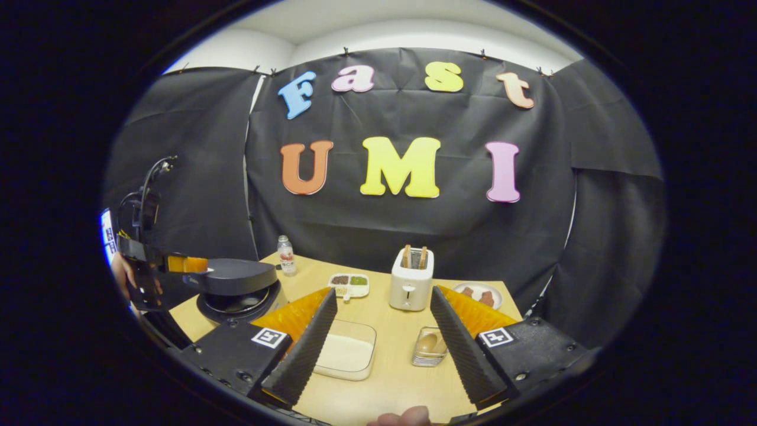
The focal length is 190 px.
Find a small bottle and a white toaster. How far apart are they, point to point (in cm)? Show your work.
Small bottle: pixel (285, 249), depth ~ 68.1 cm
White toaster: pixel (411, 280), depth ~ 51.3 cm
Gap in the image plane ~ 47.2 cm
Depth gap = 68.1 - 51.3 = 16.8 cm
Straight-line distance = sqrt(gap in the image plane**2 + depth gap**2) = sqrt(47.2**2 + 16.8**2) = 50.1 cm
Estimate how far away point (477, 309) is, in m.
0.095
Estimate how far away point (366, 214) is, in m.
0.888
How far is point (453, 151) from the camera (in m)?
0.759
